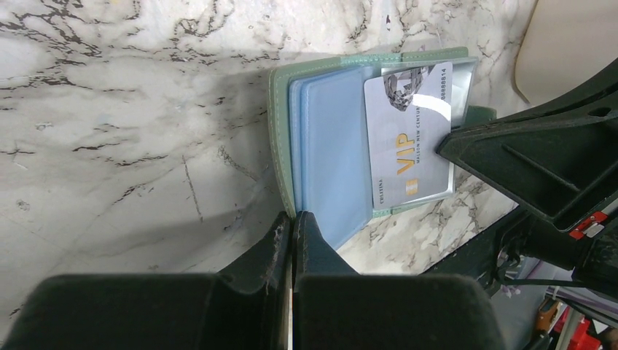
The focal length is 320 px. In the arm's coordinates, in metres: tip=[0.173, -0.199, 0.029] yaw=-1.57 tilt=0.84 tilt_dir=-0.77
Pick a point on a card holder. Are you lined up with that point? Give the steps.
Card holder: pixel (328, 153)
Going straight down, the gripper lands at: (273, 205)
Gap right in the picture ≈ 0.017 m
Gap up in the picture ≈ 0.029 m
Picture right, in the arm's axes = (cos(yaw), sin(yaw)) = (cos(-1.57), sin(-1.57)) = (0.001, -1.000)
Picture up, in the arm's axes = (-sin(yaw), cos(yaw)) = (1.000, 0.001)
Move = gap right · picture right + gap up · picture up = 0.017 · (0.001, -1.000) + 0.029 · (1.000, 0.001) = (0.029, -0.017) m
New position = tip + move = (0.173, -0.199) + (0.029, -0.017) = (0.202, -0.216) m
Distance to move = √(0.029² + (-0.017)²) = 0.034 m
Lined up (within 0.02 m)? 0.034 ≥ 0.02, so no
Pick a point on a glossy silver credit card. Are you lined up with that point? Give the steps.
Glossy silver credit card: pixel (408, 139)
Going straight down, the gripper lands at: (273, 205)
Gap right in the picture ≈ 0.079 m
Gap up in the picture ≈ 0.029 m
Picture right, in the arm's axes = (cos(yaw), sin(yaw)) = (cos(-1.57), sin(-1.57)) = (0.001, -1.000)
Picture up, in the arm's axes = (-sin(yaw), cos(yaw)) = (1.000, 0.001)
Move = gap right · picture right + gap up · picture up = 0.079 · (0.001, -1.000) + 0.029 · (1.000, 0.001) = (0.029, -0.079) m
New position = tip + move = (0.173, -0.199) + (0.029, -0.079) = (0.202, -0.278) m
Distance to move = √(0.029² + (-0.079)²) = 0.084 m
Lined up (within 0.02 m)? 0.084 ≥ 0.02, so no
